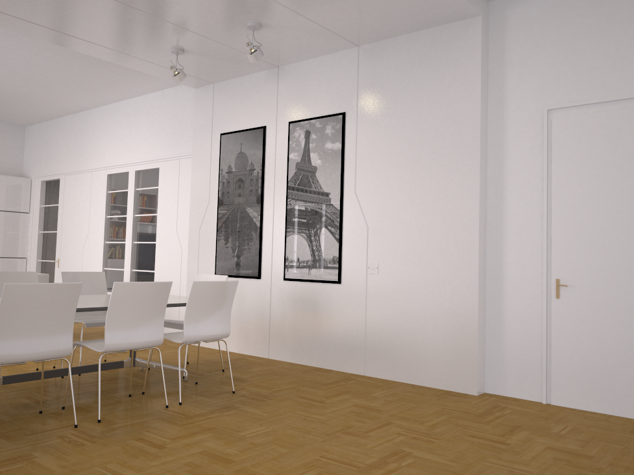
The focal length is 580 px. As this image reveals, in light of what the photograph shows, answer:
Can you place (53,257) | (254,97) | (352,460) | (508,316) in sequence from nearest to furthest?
(352,460), (508,316), (254,97), (53,257)

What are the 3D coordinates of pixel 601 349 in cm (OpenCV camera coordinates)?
(220, 86, 447)

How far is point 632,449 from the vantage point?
11.8ft

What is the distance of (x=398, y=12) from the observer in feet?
16.6

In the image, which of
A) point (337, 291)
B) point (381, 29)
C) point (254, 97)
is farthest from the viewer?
point (254, 97)

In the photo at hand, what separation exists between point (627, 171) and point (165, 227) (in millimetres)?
5810

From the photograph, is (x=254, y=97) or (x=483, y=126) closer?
(x=483, y=126)

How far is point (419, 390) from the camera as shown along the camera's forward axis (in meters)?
5.07

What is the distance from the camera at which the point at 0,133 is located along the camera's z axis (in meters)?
10.6

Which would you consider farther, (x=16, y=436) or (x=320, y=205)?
(x=320, y=205)

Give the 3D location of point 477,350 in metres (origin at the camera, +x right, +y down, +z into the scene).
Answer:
(1.38, 0.96, 4.95)

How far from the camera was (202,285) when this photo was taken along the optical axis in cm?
442

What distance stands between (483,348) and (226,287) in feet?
7.53

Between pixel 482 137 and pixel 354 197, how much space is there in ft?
4.62

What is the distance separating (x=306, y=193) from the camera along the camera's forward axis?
245 inches

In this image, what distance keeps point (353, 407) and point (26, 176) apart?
8957 mm

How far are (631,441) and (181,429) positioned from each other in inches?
114

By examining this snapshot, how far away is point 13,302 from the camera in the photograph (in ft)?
11.0

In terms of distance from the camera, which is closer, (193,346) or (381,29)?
(381,29)

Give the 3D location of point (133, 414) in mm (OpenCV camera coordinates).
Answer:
(-1276, 1233, 4024)

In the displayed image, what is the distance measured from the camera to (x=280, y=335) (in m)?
6.37

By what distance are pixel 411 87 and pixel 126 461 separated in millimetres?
4027

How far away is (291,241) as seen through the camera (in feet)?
20.7
